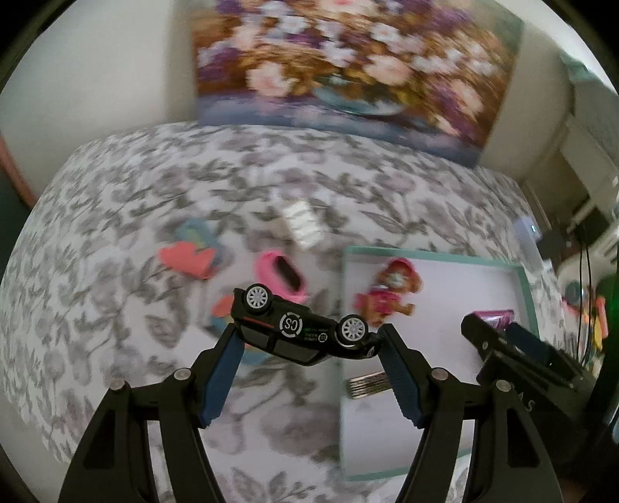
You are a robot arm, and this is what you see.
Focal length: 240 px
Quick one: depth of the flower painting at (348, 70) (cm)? 29.7
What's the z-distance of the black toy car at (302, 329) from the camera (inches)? 3.6
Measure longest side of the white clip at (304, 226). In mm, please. 52
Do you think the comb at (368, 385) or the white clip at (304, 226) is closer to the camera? comb
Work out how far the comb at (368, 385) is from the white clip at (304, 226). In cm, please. 16.9
